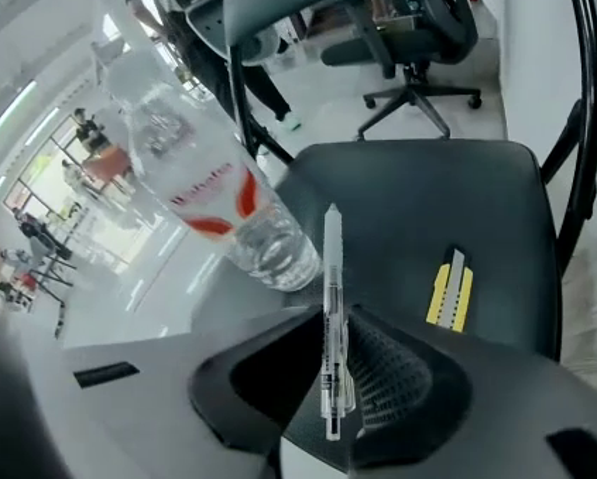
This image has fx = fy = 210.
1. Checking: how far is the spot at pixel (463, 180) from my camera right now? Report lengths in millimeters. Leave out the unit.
193
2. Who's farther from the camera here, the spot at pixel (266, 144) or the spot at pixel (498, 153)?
spot at pixel (266, 144)
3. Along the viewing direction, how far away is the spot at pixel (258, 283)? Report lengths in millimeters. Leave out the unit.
265
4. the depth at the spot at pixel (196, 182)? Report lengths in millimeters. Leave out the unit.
119
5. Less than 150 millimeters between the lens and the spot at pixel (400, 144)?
No
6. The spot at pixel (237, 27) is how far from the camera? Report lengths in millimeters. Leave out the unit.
213
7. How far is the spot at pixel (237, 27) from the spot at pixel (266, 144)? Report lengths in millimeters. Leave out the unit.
193
